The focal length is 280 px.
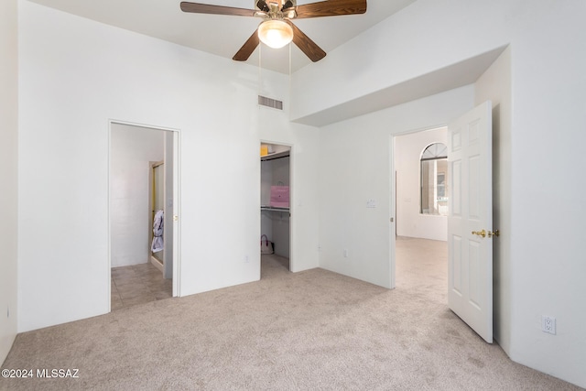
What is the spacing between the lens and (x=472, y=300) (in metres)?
2.61

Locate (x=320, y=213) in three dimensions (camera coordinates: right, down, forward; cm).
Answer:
(48, 32, 490)

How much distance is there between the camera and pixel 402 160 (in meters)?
8.70

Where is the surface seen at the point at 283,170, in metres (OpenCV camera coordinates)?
(-0.20, -0.52, 5.94)

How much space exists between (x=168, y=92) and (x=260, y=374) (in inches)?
125

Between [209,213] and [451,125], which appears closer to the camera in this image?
[451,125]

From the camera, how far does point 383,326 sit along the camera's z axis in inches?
107

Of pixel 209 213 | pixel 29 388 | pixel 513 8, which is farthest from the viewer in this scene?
pixel 209 213

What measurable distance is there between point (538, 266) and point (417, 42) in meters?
2.23

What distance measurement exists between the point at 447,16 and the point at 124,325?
420 centimetres

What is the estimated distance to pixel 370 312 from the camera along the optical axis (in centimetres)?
302

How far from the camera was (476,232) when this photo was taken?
252cm

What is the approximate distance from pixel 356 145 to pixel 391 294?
214cm

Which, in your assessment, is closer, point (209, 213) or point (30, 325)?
point (30, 325)

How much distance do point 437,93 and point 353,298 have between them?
8.59ft

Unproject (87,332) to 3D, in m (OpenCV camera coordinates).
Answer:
(-1.88, 1.26, 2.60)

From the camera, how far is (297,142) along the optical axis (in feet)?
15.3

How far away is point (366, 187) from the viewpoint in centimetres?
412

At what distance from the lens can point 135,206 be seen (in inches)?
203

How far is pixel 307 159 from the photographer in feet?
15.7

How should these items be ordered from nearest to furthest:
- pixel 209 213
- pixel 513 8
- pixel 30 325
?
pixel 513 8 < pixel 30 325 < pixel 209 213

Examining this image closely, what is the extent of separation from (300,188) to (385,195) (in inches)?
56.0
